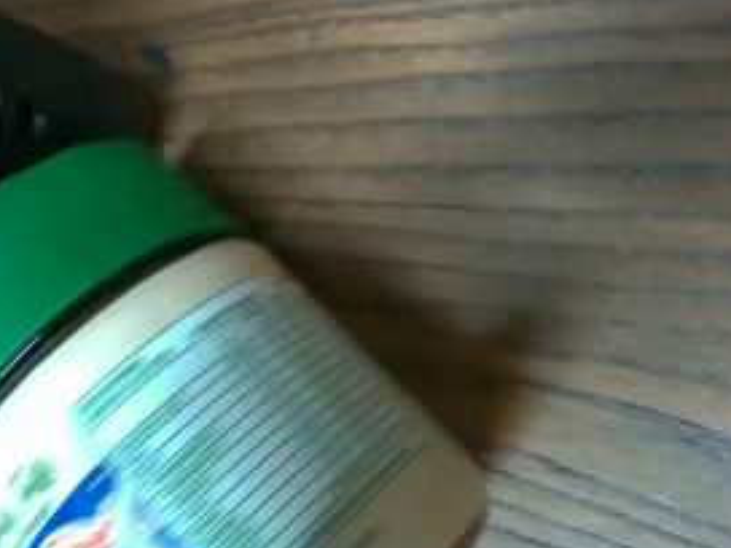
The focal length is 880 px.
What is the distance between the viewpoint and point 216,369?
11.9cm

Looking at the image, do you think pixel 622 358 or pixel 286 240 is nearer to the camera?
pixel 622 358

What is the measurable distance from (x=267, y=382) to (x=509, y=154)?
2.32 inches

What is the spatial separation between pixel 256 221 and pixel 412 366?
0.137ft

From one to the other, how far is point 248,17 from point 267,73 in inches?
0.43

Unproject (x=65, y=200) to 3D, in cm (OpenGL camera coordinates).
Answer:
(-4.4, 1.1, -12.7)

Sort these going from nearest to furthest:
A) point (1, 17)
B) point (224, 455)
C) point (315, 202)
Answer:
point (224, 455), point (1, 17), point (315, 202)

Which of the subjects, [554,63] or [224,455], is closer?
[224,455]

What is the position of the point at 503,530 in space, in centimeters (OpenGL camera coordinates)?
(2.6, -4.8, -16.1)

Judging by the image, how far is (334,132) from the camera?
161 millimetres

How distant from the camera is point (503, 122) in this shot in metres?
0.148

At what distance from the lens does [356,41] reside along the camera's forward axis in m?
0.157

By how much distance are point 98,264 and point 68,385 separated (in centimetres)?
1.8

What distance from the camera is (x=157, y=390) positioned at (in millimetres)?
116

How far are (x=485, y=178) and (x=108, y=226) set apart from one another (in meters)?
0.063

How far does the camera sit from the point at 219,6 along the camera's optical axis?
0.550ft

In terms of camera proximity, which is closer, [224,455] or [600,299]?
[224,455]

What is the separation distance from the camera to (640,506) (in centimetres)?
14.9

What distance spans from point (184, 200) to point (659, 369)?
8.2 centimetres

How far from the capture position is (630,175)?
141 mm

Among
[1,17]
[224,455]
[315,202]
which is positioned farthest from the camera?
[315,202]

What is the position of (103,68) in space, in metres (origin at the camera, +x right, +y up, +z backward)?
(-0.046, 0.036, -0.152)

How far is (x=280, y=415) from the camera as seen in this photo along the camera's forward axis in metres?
0.118
